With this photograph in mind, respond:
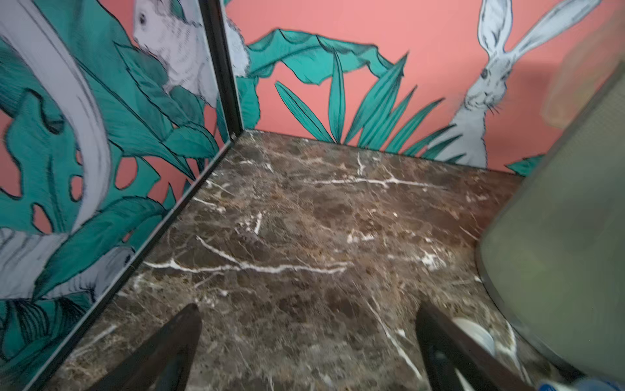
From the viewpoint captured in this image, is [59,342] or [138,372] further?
[59,342]

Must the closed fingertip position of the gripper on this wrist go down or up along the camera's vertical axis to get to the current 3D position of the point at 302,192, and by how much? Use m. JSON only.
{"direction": "up", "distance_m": 0.045}

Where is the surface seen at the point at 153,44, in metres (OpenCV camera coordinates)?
(-0.232, -0.203, 0.332)

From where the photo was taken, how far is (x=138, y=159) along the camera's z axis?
0.34m

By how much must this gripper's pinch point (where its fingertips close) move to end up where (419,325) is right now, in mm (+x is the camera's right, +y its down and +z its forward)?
(50, 4, 1)

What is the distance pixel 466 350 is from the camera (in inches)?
2.66

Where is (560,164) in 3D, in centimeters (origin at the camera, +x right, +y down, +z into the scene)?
(25.3, -2.2, 21.8)

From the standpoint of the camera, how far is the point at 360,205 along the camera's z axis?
1.292ft

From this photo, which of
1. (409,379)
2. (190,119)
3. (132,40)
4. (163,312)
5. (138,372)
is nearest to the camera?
(138,372)

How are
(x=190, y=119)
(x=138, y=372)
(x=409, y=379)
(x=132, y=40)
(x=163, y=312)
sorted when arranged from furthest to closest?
(x=190, y=119), (x=132, y=40), (x=163, y=312), (x=409, y=379), (x=138, y=372)

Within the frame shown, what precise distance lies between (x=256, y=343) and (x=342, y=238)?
6.83 inches

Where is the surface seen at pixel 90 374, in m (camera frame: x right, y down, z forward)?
(-0.219, 0.177, 0.223)

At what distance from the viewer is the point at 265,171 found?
44.4 centimetres

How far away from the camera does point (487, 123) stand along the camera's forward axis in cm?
45.5

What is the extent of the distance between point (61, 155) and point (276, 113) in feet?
1.26

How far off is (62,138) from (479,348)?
1.249ft

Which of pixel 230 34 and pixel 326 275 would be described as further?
pixel 230 34

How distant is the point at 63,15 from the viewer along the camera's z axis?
0.752ft

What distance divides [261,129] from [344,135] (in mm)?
218

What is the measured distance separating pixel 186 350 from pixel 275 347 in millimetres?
194

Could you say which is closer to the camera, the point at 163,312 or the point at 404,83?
the point at 163,312

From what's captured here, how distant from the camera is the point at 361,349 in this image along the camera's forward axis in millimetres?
247

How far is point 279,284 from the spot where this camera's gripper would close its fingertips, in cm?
21.4

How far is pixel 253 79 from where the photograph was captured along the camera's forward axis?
50.3 cm

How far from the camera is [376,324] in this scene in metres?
0.27

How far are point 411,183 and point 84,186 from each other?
0.51 m

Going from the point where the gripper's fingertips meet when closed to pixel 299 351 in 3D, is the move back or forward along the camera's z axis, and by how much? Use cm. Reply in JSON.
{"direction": "forward", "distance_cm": 15.0}
